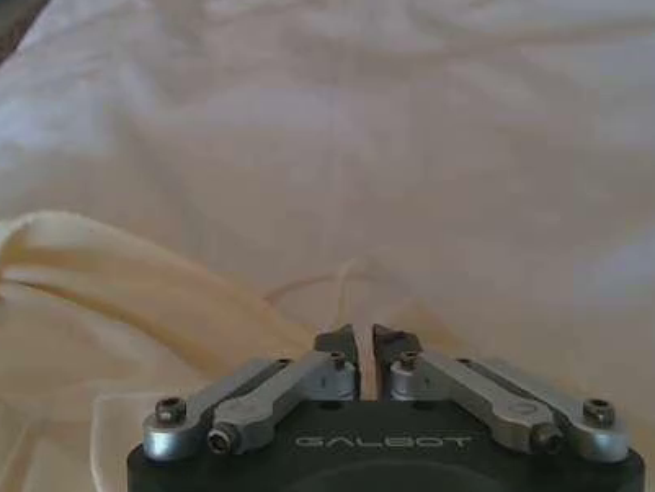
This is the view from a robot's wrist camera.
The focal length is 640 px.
Input: Which of the garment at pixel (62,340) or pixel (131,31) is the shorter distance from the camera?
Output: The garment at pixel (62,340).
Input: Estimate the distance that separates the bed at pixel (471,48) and the garment at pixel (62,340). Round it.
Output: 28 cm.
Input: Is the distance from the camera to pixel (474,185) smaller than the distance from the camera to pixel (356,105)?
Output: Yes.
Input: i need the depth for pixel (425,172)
Round it.
Output: 32 cm.
Input: Depth difference? pixel (320,100) vs. pixel (453,255). Round it.
Output: 9 cm.
